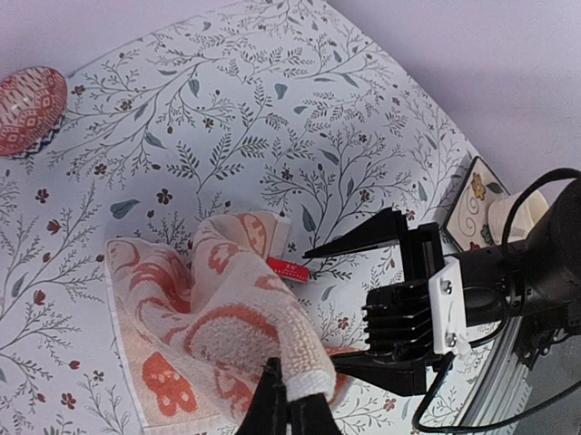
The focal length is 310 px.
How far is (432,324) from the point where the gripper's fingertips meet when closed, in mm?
67

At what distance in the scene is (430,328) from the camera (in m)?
0.117

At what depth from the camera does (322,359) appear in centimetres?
8.3

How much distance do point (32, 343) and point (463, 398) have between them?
0.535 meters

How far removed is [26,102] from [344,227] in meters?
0.420

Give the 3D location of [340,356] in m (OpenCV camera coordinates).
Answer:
(0.041, 0.111, 0.220)

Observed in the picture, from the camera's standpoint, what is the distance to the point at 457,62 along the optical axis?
47.9 centimetres

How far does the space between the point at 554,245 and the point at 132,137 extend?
1.254 feet

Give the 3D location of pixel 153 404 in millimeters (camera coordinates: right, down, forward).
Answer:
(-127, 182, 236)

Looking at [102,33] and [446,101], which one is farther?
[446,101]

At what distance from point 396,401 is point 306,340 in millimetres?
318

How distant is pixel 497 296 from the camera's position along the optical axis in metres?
0.164

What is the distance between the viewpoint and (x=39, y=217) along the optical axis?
253 mm

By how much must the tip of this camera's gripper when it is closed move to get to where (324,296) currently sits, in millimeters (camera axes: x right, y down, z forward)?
(40, 39, 234)

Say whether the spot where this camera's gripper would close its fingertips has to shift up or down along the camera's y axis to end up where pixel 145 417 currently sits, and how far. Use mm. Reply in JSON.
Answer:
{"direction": "down", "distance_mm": 142}

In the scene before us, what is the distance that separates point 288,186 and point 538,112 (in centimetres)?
48.1

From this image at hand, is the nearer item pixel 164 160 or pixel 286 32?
pixel 164 160

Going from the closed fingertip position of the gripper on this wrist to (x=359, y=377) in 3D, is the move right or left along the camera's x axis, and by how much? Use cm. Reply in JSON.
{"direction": "right", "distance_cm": 5.2}

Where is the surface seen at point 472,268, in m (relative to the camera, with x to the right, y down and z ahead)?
(0.121, 0.036, 0.176)

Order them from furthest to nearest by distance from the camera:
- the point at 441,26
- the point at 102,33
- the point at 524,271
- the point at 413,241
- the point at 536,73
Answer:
1. the point at 441,26
2. the point at 536,73
3. the point at 102,33
4. the point at 413,241
5. the point at 524,271

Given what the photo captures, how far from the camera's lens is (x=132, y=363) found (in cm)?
24.3

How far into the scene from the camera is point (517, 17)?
34.2 centimetres

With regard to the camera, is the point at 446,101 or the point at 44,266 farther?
the point at 446,101

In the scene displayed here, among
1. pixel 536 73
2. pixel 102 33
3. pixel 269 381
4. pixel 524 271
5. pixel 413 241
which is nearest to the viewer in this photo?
pixel 269 381

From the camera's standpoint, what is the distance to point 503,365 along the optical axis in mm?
378

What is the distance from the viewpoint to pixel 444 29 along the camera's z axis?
1.489ft

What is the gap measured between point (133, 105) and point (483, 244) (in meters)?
0.542
